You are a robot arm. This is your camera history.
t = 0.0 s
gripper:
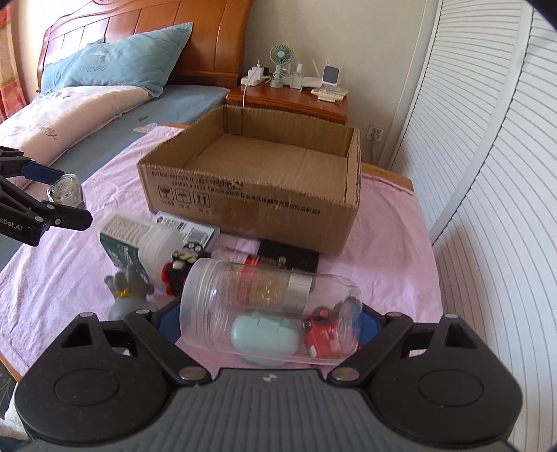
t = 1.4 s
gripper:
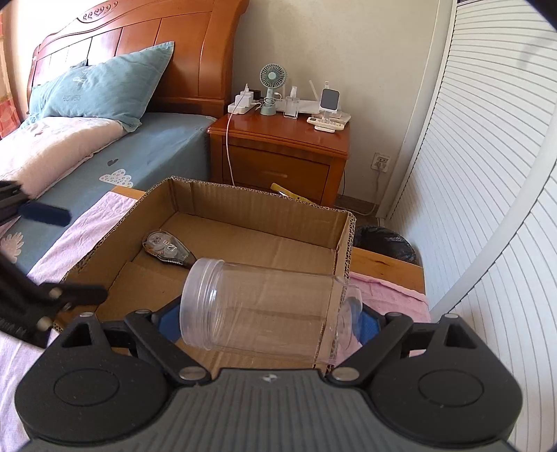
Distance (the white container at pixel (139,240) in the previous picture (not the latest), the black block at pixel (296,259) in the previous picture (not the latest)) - 161 millimeters.
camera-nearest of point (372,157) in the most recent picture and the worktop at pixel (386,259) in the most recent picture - The worktop at pixel (386,259) in the most recent picture.
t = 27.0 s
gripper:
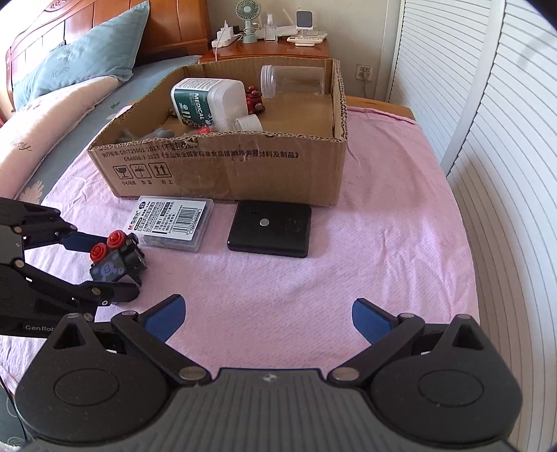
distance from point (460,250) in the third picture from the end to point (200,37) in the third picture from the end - 1284 millimeters.
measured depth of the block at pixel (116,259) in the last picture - 187 millimeters.
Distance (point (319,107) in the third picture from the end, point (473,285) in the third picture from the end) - 790 millimeters.
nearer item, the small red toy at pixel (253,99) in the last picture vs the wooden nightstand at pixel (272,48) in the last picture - The small red toy.
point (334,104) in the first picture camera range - 942 millimeters.
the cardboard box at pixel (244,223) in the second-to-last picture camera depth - 347 millimeters.
